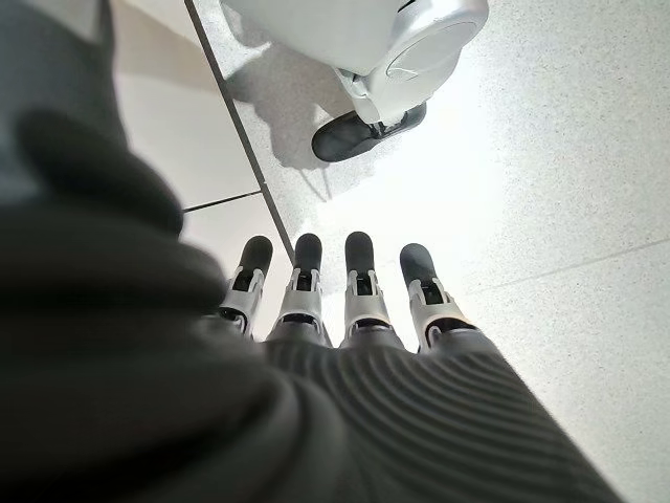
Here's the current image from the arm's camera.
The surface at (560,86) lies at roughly 427 mm from the camera.
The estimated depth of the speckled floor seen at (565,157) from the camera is 446 mm.
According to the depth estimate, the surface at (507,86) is 437 mm from the camera.
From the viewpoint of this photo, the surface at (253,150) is 534 mm away.
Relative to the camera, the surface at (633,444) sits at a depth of 521 mm.
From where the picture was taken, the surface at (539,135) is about 444 mm away.
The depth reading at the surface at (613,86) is 422 mm.
